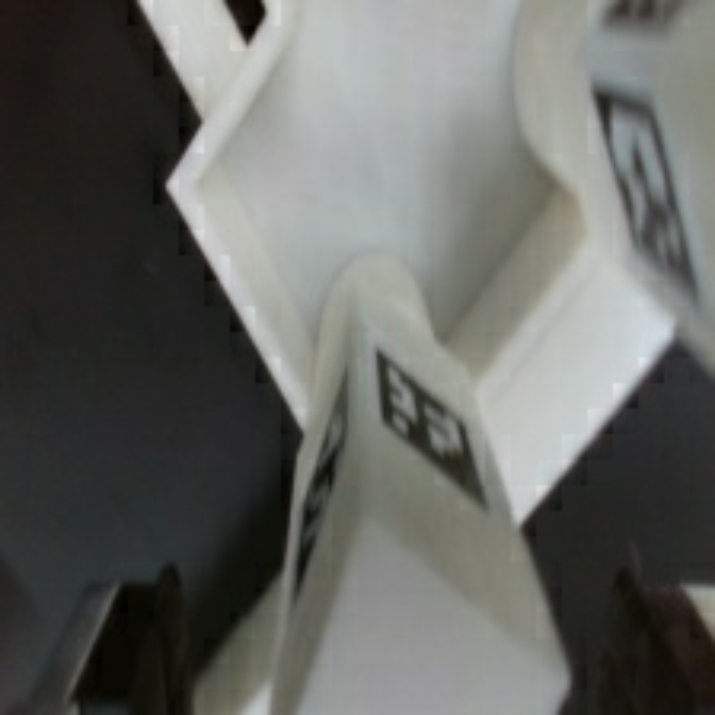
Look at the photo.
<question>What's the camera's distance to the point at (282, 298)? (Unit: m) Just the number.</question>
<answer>0.138</answer>
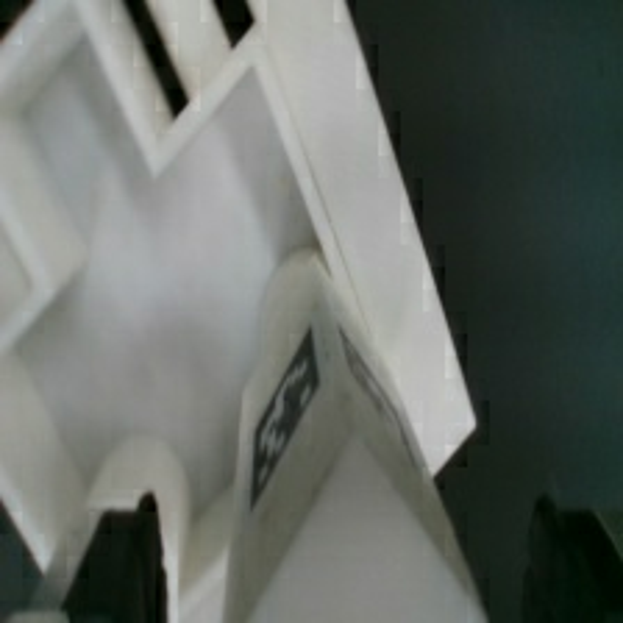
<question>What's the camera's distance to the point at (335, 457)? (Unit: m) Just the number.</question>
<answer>0.066</answer>
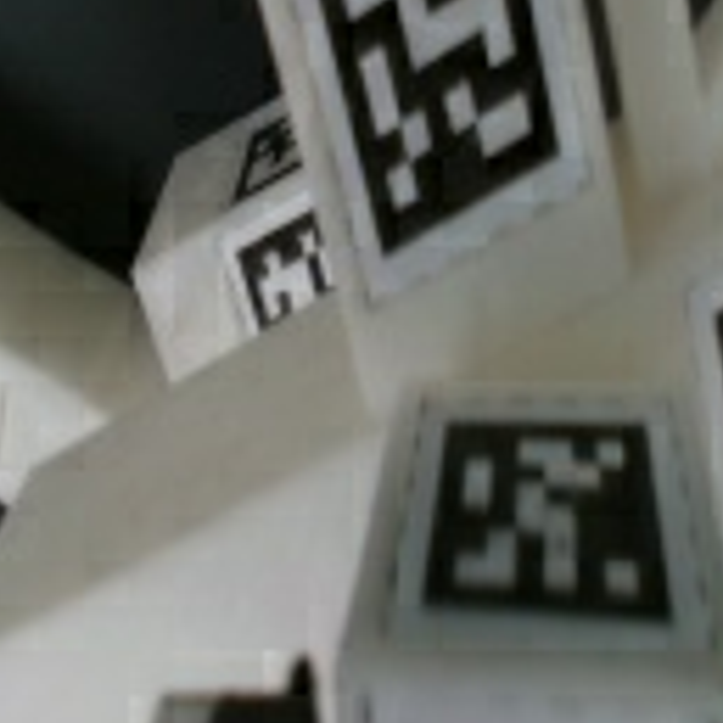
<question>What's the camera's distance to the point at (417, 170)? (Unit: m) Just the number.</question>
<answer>0.090</answer>
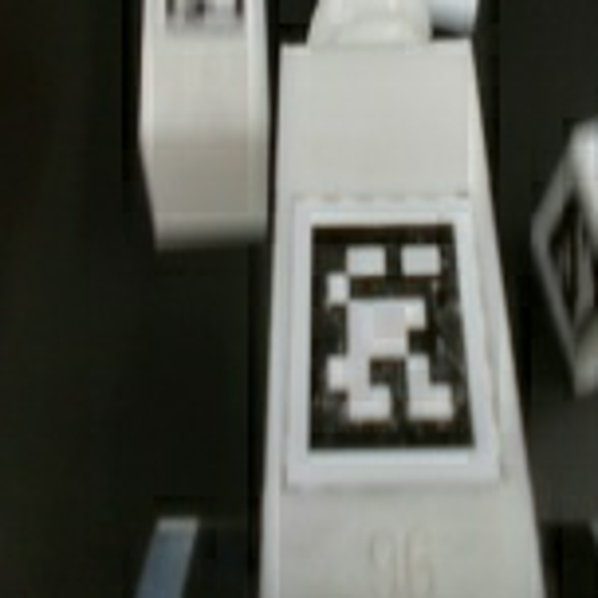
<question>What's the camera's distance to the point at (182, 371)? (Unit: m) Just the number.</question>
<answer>0.166</answer>
